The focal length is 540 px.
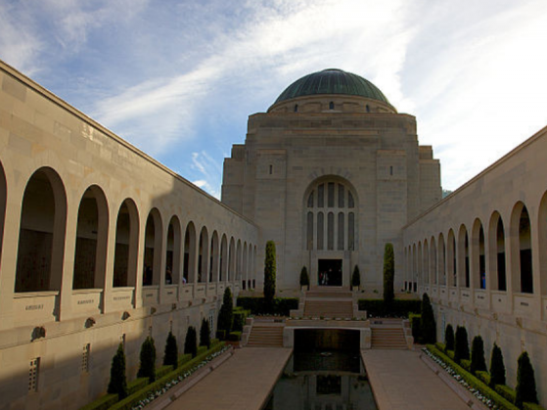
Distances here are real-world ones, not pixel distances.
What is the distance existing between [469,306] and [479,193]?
4.46 metres

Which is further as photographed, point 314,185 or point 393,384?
point 314,185

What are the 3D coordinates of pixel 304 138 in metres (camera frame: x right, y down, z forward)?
(2.55, -5.38, 43.24)

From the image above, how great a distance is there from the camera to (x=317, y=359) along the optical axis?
25.5m

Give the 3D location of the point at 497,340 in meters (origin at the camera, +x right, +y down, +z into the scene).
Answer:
(7.19, 4.33, 16.77)

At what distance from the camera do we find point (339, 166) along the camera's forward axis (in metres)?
42.6

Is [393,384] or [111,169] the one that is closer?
[111,169]

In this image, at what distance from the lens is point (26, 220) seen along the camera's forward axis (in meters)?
17.7

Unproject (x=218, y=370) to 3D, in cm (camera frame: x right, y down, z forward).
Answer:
(-213, 648, 2116)

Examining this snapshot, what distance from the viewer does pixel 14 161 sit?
35.5 feet

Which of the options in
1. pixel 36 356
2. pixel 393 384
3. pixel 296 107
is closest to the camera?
pixel 36 356

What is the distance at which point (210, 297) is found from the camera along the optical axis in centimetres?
2673

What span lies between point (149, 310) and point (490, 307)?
11497 mm

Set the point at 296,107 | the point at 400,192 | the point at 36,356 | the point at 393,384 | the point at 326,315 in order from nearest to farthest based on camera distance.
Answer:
1. the point at 36,356
2. the point at 393,384
3. the point at 326,315
4. the point at 400,192
5. the point at 296,107

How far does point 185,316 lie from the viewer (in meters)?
22.4

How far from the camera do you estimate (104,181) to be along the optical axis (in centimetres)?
1484

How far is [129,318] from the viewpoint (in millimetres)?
16512

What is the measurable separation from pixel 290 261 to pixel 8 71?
32504 millimetres

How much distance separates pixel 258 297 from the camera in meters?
32.9

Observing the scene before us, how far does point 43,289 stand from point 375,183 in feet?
94.7

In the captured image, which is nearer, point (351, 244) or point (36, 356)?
point (36, 356)

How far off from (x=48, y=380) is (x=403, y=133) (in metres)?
38.0

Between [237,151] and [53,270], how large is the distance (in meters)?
38.6
